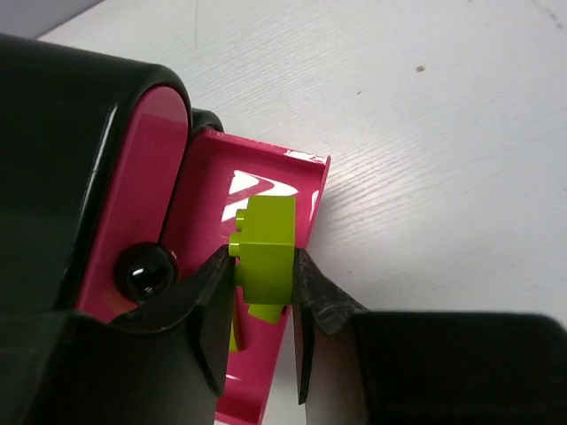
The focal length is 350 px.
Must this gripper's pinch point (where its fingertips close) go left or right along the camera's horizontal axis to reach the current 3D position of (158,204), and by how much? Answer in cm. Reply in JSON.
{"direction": "left", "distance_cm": 5.7}

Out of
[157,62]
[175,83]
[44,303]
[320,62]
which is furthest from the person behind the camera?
[157,62]

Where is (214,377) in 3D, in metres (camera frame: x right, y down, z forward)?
(-0.017, 0.044, 0.094)

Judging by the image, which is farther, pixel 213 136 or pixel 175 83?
pixel 213 136

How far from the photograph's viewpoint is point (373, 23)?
310 mm

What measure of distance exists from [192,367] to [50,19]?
43.4 centimetres

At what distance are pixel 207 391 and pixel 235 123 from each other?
0.900 ft

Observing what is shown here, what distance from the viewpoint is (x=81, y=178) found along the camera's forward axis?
0.141m

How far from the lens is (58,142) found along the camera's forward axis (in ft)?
0.473

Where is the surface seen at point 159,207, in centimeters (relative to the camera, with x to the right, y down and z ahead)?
(-6.3, -0.4, 18.6)

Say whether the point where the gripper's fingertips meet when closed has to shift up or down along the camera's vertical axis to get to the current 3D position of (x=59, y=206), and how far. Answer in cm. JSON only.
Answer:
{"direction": "up", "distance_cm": 2.1}

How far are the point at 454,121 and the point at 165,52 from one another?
0.279 meters

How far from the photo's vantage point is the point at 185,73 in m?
0.339

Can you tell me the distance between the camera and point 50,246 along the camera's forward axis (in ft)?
0.463

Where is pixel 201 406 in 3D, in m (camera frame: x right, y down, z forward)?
(-0.018, 0.045, 0.081)

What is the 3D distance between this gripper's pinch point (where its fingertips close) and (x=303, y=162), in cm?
8.6

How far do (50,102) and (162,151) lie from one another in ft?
0.166

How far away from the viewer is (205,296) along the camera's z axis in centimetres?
9.1

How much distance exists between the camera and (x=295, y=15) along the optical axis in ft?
1.064

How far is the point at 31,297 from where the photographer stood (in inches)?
5.55

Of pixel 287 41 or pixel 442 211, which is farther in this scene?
pixel 287 41

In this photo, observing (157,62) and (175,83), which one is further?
(157,62)

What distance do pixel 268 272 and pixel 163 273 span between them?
58 mm

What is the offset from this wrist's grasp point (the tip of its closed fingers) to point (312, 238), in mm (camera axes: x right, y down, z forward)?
(36, 3, 157)

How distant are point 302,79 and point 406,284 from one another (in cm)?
20.3

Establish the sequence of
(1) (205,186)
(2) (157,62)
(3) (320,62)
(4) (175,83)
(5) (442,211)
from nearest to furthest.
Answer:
(4) (175,83) → (1) (205,186) → (5) (442,211) → (3) (320,62) → (2) (157,62)

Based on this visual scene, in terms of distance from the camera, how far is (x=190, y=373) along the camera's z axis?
7.0 cm
